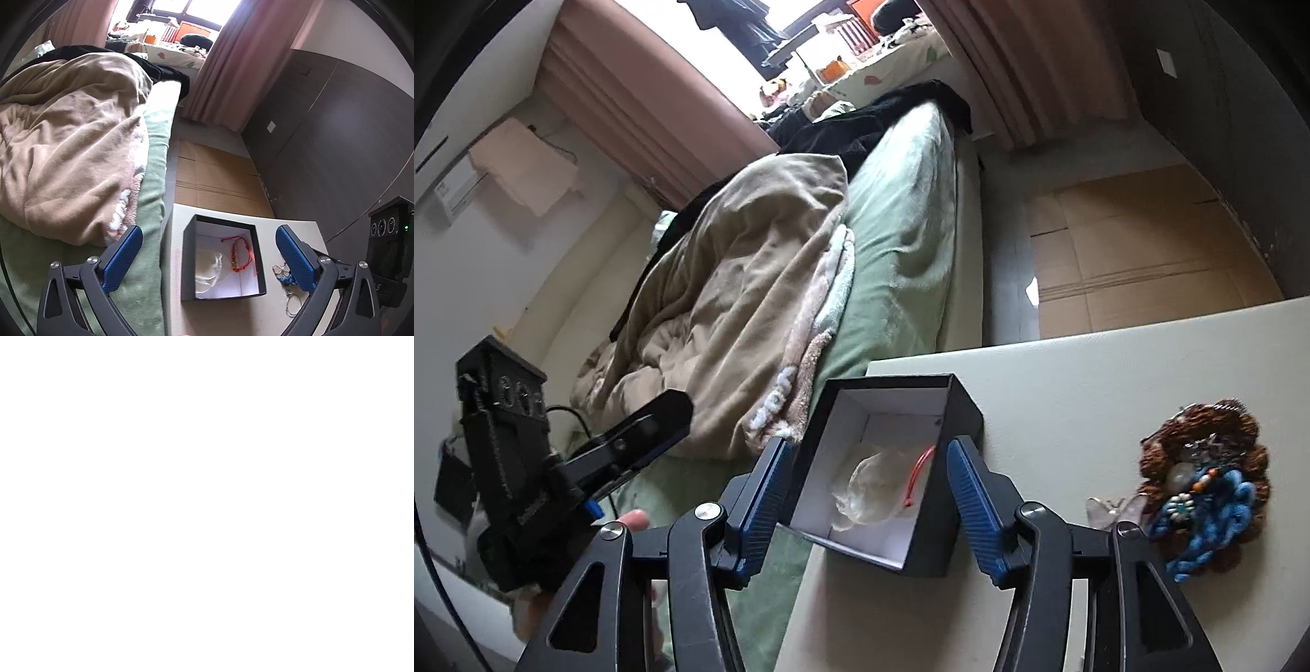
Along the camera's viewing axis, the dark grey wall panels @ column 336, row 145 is 664 mm out.
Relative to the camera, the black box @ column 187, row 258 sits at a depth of 194 mm.
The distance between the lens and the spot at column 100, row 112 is 261 mm.
